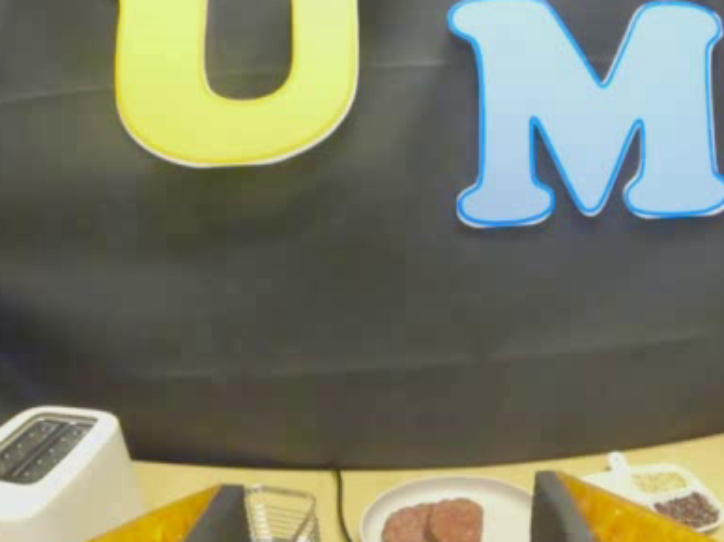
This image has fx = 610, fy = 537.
Which is the closer of the two, pixel 620,99 or pixel 513,434?
=> Pixel 620,99.
How far back from the lens is pixel 88,286?
=> 73.8 centimeters.
Can you estimate how far pixel 307,329 is from pixel 620,99?
=> 51.1 centimeters.
Distance of pixel 40,57 from the lens?
=> 66.2 centimeters.
